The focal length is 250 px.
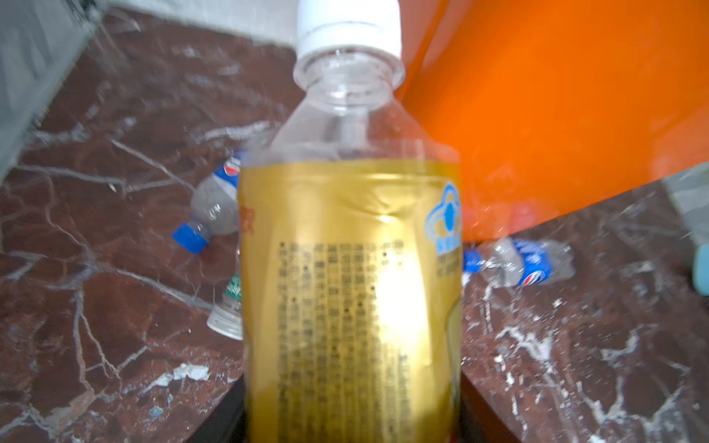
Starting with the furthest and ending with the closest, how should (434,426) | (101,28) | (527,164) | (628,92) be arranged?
(101,28)
(527,164)
(628,92)
(434,426)

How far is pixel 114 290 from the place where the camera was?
0.25 meters

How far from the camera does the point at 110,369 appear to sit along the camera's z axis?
23.1 cm

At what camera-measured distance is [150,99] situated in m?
0.34

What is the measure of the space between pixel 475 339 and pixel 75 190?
0.51m

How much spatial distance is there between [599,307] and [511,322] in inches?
6.87

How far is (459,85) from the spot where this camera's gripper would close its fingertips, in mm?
137

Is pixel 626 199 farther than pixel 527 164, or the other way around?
pixel 626 199

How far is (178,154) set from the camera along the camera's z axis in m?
0.32

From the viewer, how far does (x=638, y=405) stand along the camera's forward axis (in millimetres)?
344

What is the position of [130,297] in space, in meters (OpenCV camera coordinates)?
(-0.228, 0.074, 0.254)

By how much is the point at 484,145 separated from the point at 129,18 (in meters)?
0.54

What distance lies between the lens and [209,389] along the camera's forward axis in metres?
0.24

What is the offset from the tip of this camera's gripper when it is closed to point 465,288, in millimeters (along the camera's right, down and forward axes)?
(158, 37, 253)

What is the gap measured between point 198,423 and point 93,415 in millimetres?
86

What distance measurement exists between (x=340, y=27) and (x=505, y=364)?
0.39 meters

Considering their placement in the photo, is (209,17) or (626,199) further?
(626,199)

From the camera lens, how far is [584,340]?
1.187ft

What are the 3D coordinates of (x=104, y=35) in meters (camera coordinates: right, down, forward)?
(-0.359, -0.250, 0.358)

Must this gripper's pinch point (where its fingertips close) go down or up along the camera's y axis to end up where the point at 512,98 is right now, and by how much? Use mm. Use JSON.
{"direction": "up", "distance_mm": 112}

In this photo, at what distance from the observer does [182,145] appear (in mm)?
326

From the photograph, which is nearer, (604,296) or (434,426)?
(434,426)

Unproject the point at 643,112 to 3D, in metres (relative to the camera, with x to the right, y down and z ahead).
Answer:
(0.164, -0.057, 0.140)

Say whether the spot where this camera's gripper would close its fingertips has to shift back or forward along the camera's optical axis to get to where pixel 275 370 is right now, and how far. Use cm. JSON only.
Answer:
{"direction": "back", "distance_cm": 4.0}

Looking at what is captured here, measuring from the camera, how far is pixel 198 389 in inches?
9.45

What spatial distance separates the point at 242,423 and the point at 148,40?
20.34 inches

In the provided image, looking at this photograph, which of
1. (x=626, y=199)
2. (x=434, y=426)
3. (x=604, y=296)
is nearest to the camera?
(x=434, y=426)
